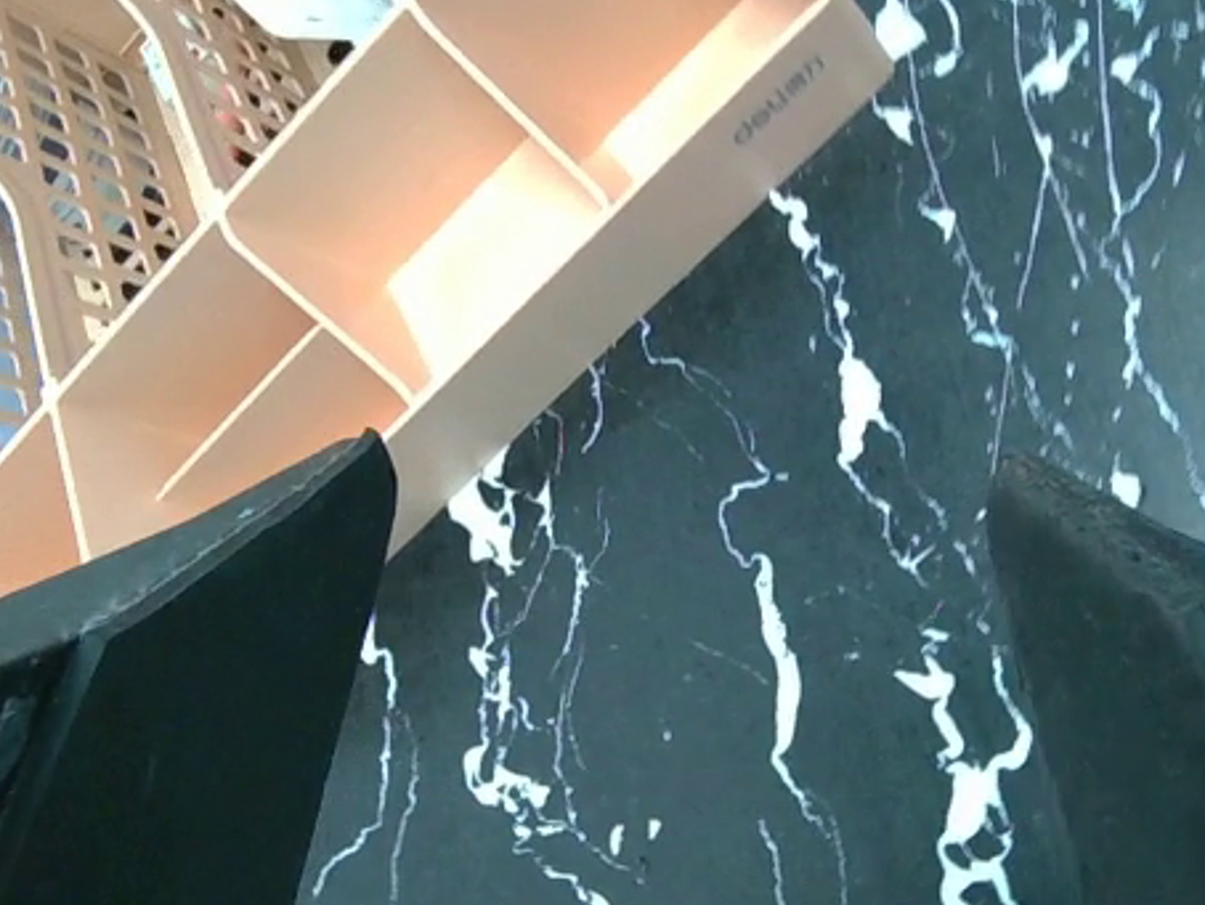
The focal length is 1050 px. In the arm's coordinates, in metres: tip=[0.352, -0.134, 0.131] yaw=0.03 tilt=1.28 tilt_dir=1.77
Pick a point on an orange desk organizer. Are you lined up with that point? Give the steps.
Orange desk organizer: at (287, 258)
Where the gripper would land if it went straight down: (936, 572)
Offset right in the picture ≈ -0.156 m
Offset up in the picture ≈ 0.088 m
Picture right, in the arm's axes = (cos(yaw), sin(yaw)) = (cos(0.03), sin(0.03)) = (1.000, 0.030)
Picture up, in the arm's axes = (-sin(yaw), cos(yaw)) = (-0.030, 1.000)
Move = offset right · picture right + offset up · picture up = -0.156 · (1.000, 0.030) + 0.088 · (-0.030, 1.000) = (-0.159, 0.083) m
New position = tip + move = (0.352, -0.134) + (-0.159, 0.083) = (0.193, -0.051) m
Distance to move = √((-0.159)² + 0.083²) = 0.179 m
Lined up (within 0.02 m)? 0.179 ≥ 0.02, so no
